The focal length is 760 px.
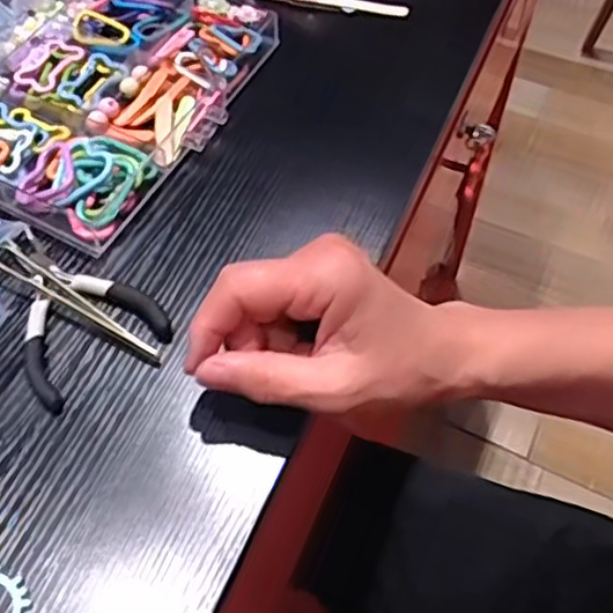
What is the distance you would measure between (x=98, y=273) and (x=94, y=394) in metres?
0.072

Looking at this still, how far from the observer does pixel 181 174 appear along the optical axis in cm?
44.9

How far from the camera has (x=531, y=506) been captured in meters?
0.625

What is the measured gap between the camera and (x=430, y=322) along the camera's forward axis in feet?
1.198

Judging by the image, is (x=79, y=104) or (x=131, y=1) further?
(x=131, y=1)

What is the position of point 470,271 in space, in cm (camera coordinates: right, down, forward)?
(26.7, -6.1, 128.6)

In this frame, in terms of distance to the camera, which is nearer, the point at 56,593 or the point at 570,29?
the point at 56,593

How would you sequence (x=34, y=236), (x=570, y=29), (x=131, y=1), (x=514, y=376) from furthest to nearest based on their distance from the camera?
(x=570, y=29) > (x=131, y=1) > (x=34, y=236) > (x=514, y=376)

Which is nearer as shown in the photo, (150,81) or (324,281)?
(324,281)

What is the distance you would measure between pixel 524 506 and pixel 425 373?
1.040ft

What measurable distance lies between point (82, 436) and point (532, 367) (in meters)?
0.216

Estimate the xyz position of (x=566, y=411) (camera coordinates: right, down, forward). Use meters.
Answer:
(0.131, 0.052, 0.410)

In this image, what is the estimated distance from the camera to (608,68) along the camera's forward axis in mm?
1476

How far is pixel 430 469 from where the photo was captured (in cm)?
65.9

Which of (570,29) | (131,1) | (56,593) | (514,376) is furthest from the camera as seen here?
(570,29)

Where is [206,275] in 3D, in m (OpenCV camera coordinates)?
(-0.055, -0.017, 0.416)

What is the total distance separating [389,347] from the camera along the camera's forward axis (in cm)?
34.4

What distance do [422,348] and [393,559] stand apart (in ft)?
1.031

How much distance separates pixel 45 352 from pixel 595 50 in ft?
4.555

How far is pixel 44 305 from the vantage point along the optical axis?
0.393m

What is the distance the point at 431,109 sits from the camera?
643 millimetres

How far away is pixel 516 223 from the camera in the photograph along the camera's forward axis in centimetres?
130.8

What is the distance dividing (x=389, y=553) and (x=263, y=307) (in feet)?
1.167
